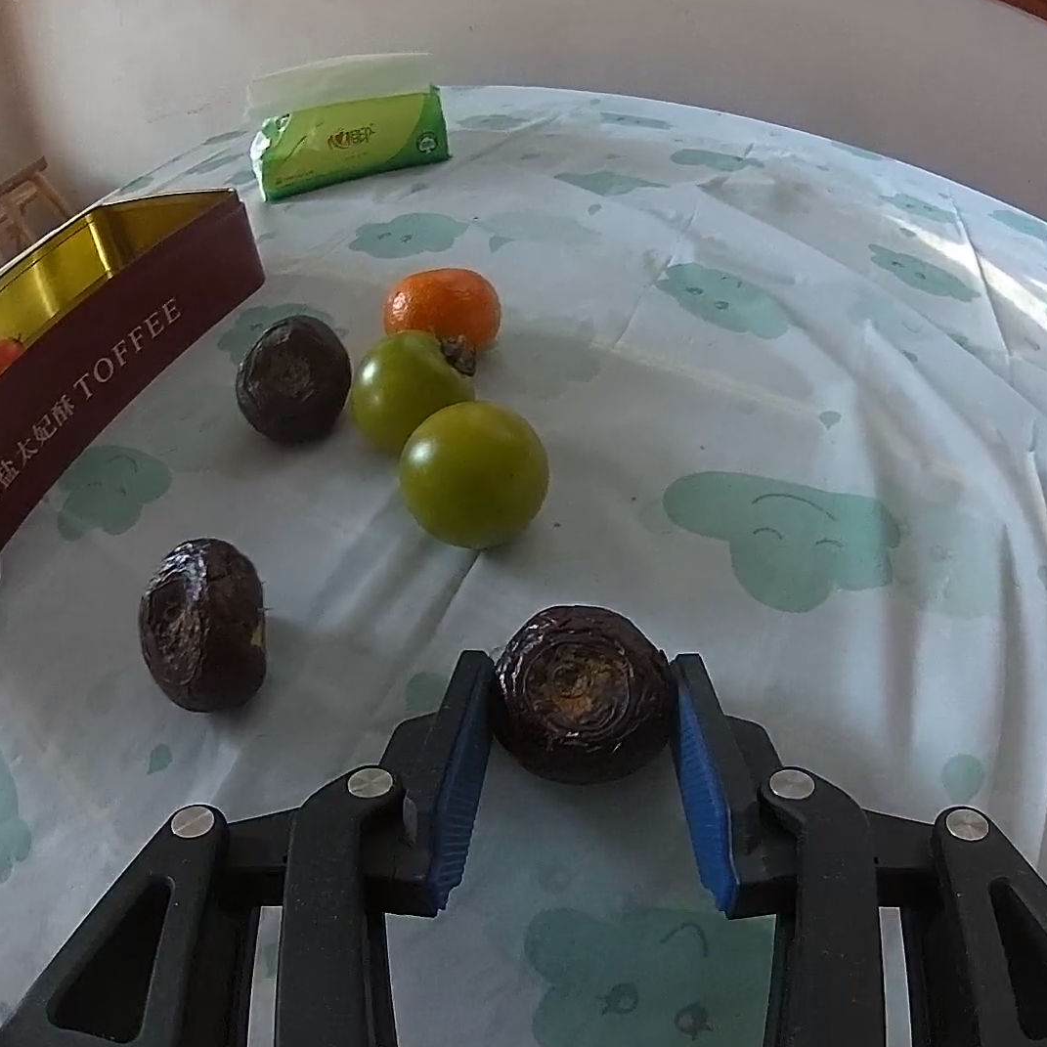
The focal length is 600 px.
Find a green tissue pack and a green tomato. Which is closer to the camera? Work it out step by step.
Green tissue pack: at (343, 117), depth ≈ 31.3 cm
Green tomato: at (474, 465), depth ≈ 13.3 cm
Depths: 13.3 < 31.3
Closer to the camera: green tomato
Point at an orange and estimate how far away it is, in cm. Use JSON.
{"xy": [447, 302], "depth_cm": 18.0}
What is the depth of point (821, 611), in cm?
14.2
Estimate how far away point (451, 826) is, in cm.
7.8
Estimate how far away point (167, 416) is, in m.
0.193
